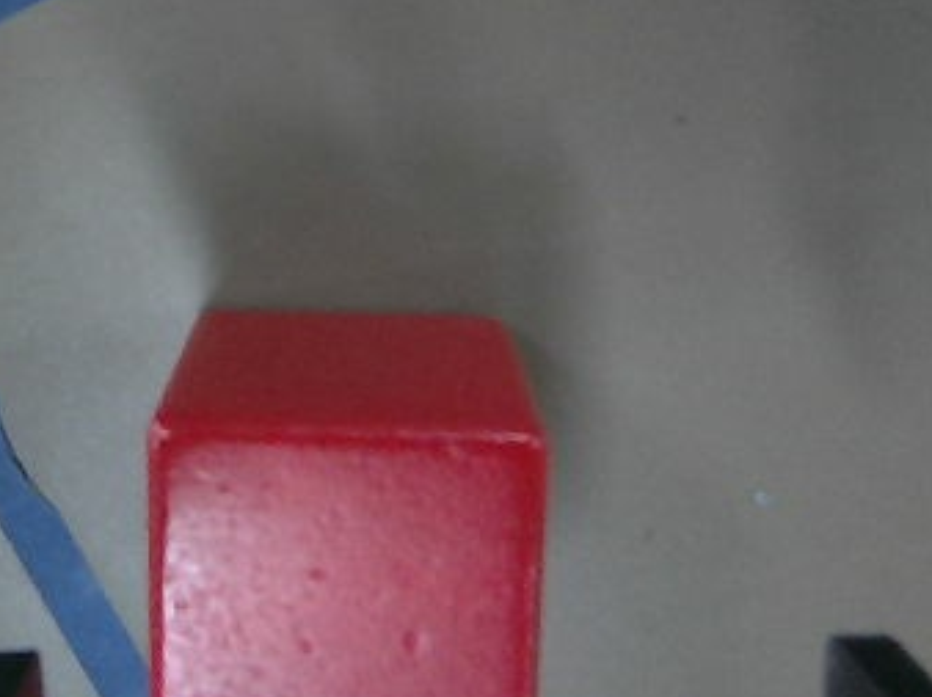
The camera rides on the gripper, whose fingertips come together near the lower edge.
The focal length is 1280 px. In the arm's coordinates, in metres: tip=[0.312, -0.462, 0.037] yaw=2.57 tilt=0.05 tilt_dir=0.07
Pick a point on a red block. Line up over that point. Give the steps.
Red block: at (346, 464)
Going straight down, the gripper lands at: (424, 661)
Error right in the image ≈ -0.009 m
Error up in the image ≈ 0.027 m
Image right, in the arm's axes = (cos(yaw), sin(yaw)) = (cos(2.57), sin(2.57)) = (-0.841, 0.541)
Image up, in the arm's axes = (-sin(yaw), cos(yaw)) = (-0.541, -0.841)
Move = error right × image right + error up × image up = -0.009 × (-0.841, 0.541) + 0.027 × (-0.541, -0.841) = (-0.007, -0.028) m
Target = tip + move = (0.312, -0.462) + (-0.007, -0.028) = (0.305, -0.490) m
Length of the move = √((-0.007)² + (-0.028)²) = 0.029 m
Lined up before the move (within 0.02 m)? 0.029 ≥ 0.02, so no
